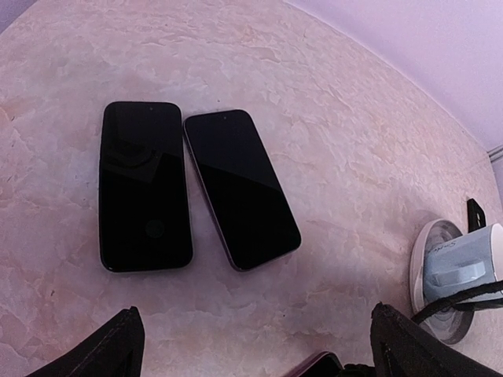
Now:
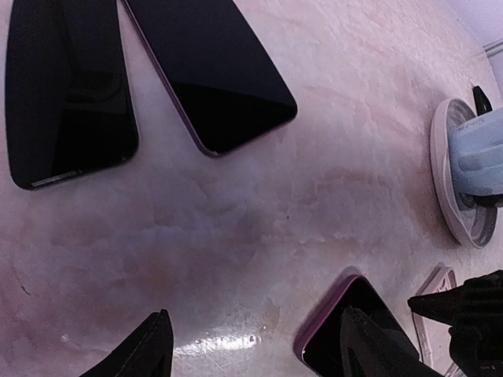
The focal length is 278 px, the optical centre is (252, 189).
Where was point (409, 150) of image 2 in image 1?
[390, 267]
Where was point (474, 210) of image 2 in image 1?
[450, 314]
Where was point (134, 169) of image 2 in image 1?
[186, 271]
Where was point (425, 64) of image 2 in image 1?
[419, 188]
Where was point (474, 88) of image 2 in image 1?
[468, 201]
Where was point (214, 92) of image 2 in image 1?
[245, 226]
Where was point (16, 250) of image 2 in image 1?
[95, 308]
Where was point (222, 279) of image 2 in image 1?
[234, 350]
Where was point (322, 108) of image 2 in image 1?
[320, 238]
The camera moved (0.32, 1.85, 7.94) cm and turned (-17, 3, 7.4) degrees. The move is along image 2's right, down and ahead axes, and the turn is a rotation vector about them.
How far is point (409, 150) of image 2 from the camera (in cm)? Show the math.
Same point in image 1: (390, 267)
Lens distortion: too large to triangulate
Depth ≈ 23.4 cm
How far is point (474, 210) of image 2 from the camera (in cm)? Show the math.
Same point in image 1: (450, 314)
Lens distortion: too large to triangulate
Depth ≈ 27.0 cm
